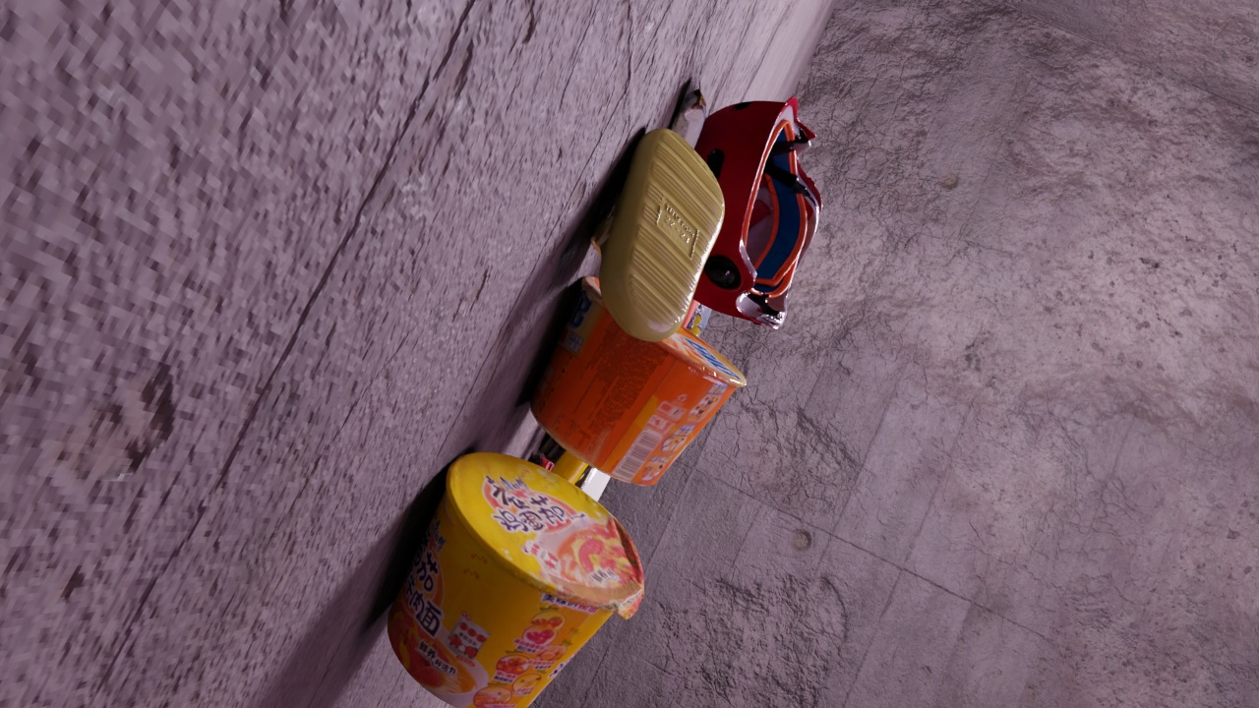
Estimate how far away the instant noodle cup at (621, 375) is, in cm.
71.0
